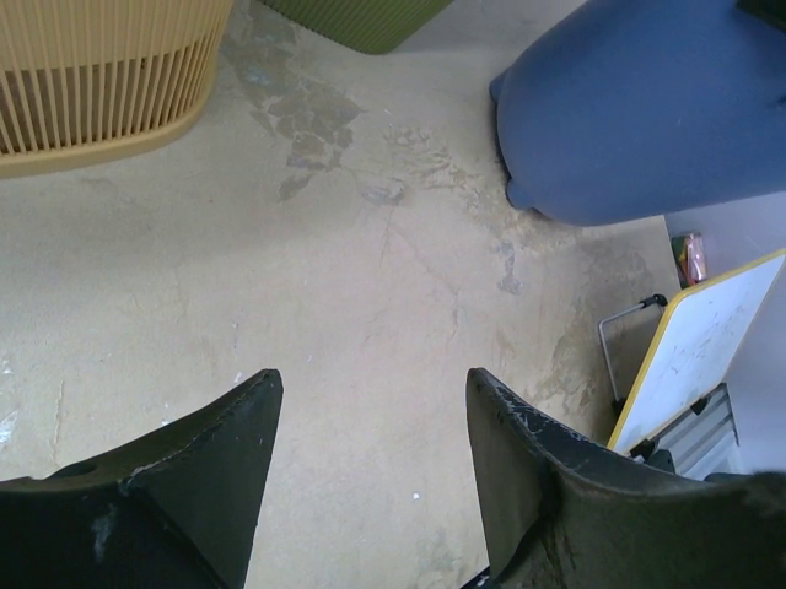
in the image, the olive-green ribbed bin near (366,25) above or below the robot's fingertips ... above
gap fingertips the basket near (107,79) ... 210 mm
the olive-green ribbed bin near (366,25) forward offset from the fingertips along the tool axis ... 349 mm
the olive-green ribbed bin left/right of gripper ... left
